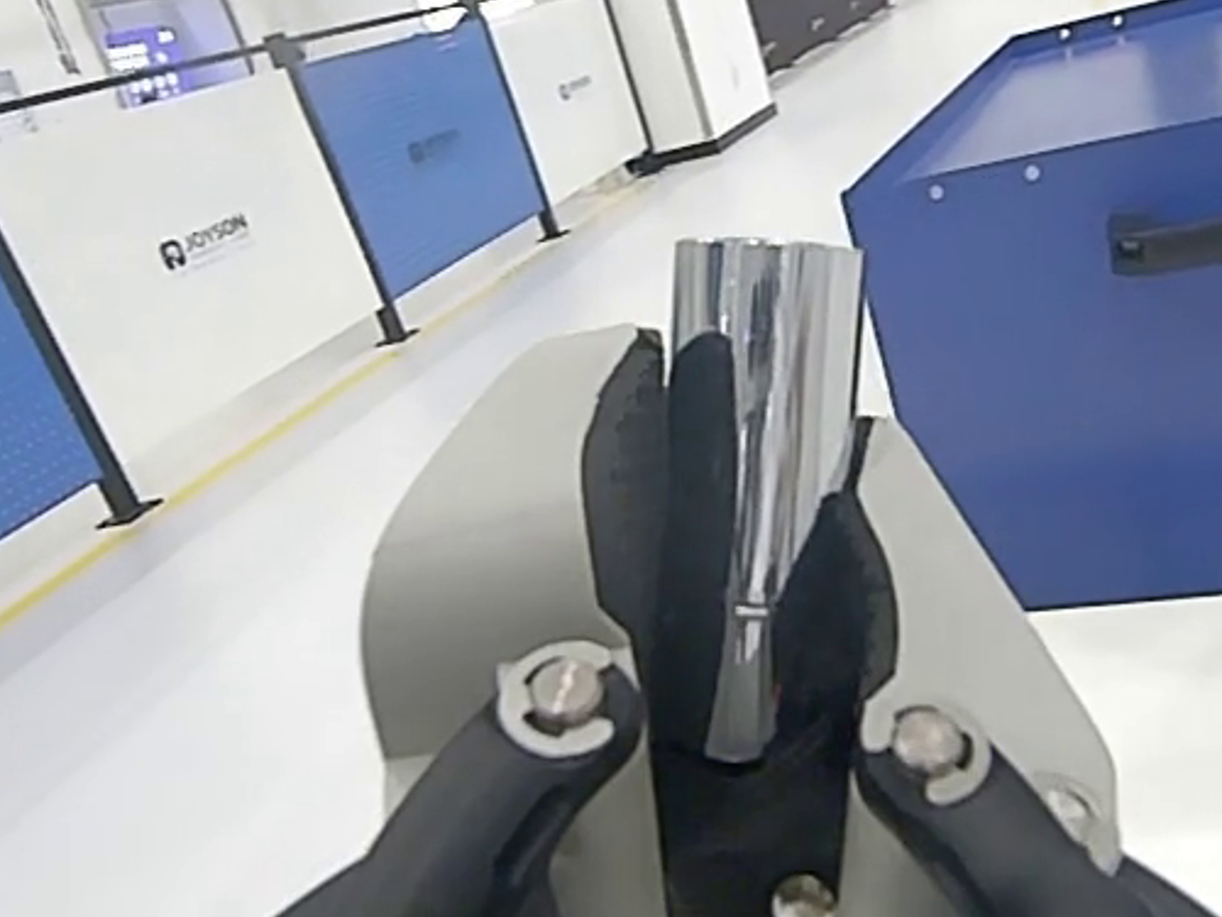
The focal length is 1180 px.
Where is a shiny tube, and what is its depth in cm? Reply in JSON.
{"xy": [768, 319], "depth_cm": 11.0}
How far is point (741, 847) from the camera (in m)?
0.112
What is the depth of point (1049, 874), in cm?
8.1
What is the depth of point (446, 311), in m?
4.752
